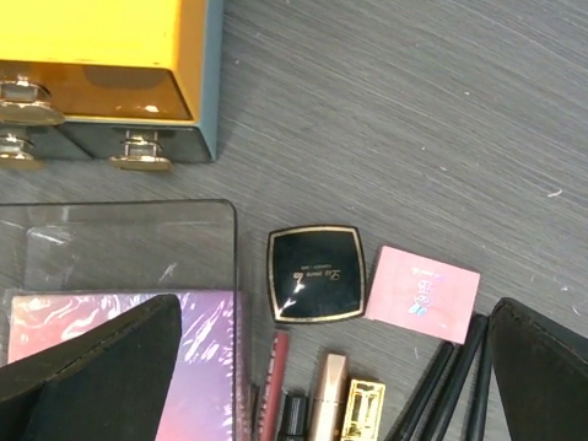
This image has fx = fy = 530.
Toward the black compact, the gold handle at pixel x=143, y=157 must move in the image in this vertical direction: down.
Horizontally, the gripper falls on this side of the pink palette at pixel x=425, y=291 in the photo: left
Measured against the black compact, the pink palette falls to the right in the image.
The answer for where the gold handle is vertically in the image relative to the pink palette is up.
For the gold handle to get to the pink palette, it must be dragged across the image to the right.
